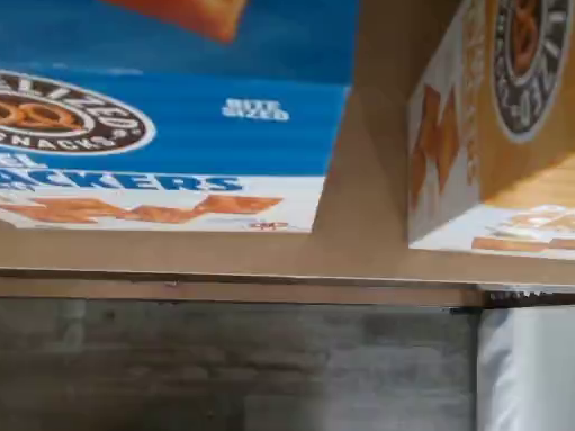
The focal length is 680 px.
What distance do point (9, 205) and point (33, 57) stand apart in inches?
6.24

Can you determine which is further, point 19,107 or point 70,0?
point 19,107

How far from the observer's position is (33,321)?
1033mm

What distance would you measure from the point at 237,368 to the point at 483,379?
14.08 inches

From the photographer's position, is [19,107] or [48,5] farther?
[19,107]

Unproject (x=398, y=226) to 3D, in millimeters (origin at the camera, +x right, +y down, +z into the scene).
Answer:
(53, 5, 324)

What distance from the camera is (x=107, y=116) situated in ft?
0.475

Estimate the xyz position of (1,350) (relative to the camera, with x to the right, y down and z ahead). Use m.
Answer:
(-0.428, 0.202, 1.027)

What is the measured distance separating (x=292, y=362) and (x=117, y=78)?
0.928m

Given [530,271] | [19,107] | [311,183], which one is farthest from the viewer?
[530,271]

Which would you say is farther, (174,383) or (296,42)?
(174,383)

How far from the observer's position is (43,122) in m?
0.150

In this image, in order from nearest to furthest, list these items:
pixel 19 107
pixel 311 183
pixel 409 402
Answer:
pixel 19 107 → pixel 311 183 → pixel 409 402

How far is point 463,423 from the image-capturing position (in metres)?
0.996

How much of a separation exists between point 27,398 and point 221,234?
2.687 feet

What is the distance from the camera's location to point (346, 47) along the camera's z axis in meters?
0.119

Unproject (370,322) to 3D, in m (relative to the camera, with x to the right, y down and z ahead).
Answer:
(0.126, 0.162, 1.024)

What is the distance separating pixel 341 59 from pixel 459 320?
95.5 cm

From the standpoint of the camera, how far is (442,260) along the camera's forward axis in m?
0.320

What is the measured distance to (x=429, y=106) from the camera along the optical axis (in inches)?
11.23

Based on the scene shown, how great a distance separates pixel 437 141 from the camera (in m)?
0.267

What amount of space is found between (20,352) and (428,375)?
0.611 m

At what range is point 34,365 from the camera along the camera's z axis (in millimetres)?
1023
